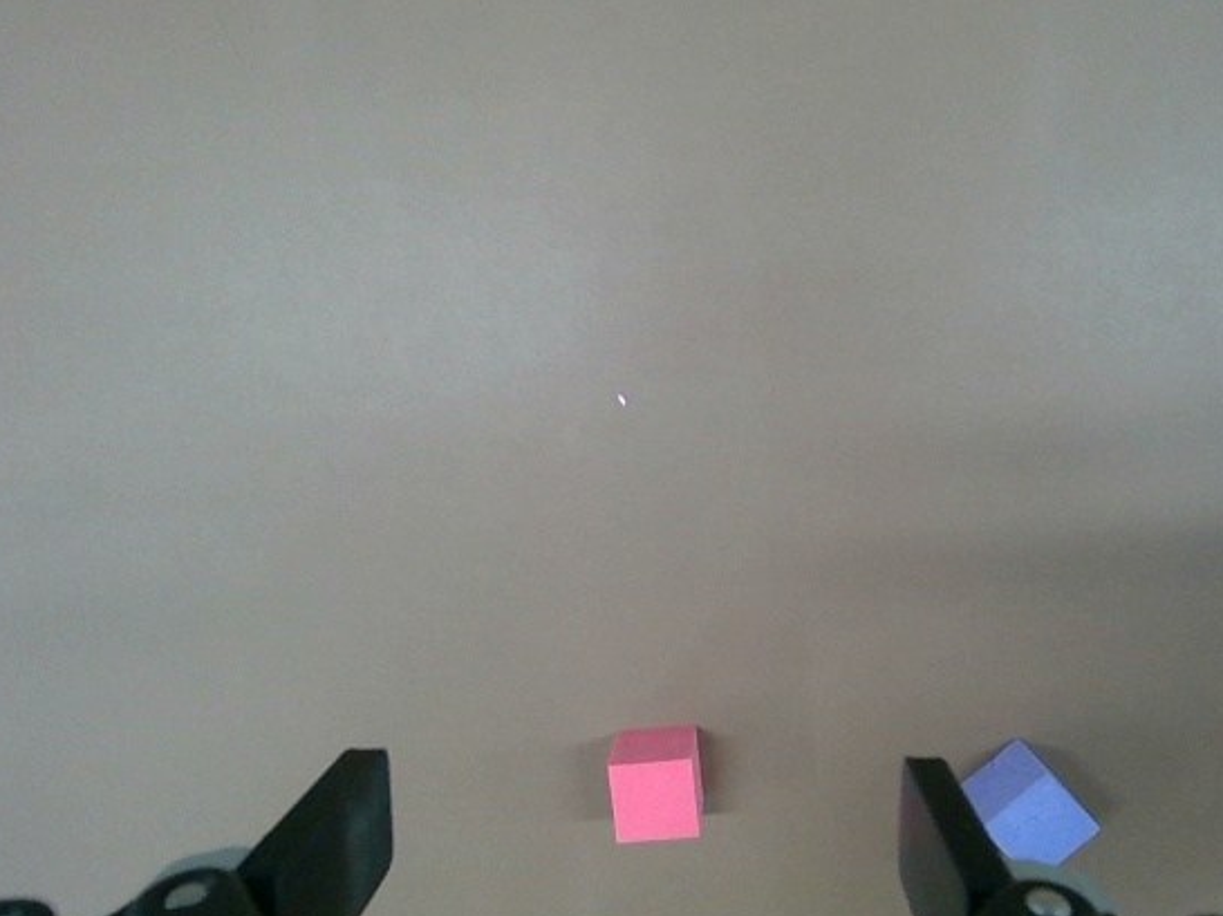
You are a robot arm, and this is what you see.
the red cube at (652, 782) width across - 7 cm.
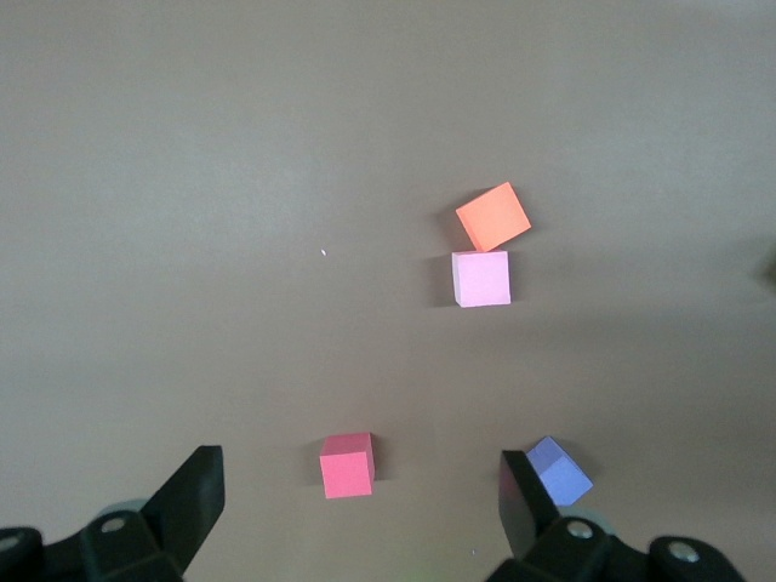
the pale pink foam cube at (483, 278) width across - 6 cm.
